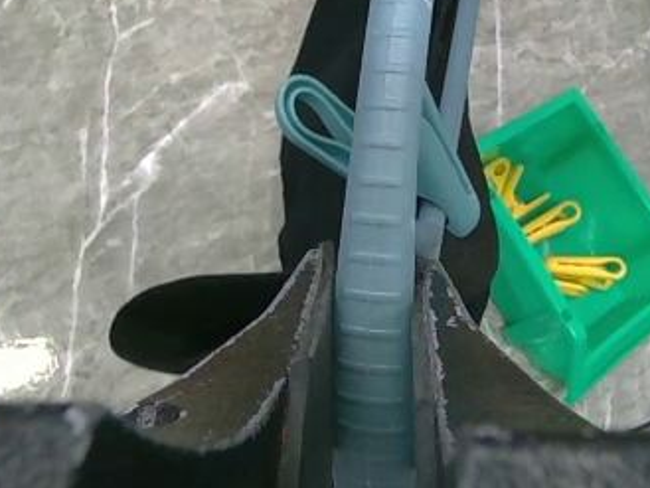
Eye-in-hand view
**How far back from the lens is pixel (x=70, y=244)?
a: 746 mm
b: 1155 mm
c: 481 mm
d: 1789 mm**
c

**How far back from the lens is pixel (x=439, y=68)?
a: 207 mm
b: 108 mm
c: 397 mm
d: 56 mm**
a

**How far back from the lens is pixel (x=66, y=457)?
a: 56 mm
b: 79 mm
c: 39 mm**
c

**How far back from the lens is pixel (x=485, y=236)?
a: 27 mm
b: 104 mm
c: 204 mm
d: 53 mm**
c

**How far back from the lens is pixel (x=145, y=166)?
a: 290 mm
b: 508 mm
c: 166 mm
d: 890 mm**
b

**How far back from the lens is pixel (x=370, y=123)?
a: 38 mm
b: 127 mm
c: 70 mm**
b

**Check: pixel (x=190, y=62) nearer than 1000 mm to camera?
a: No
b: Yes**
b

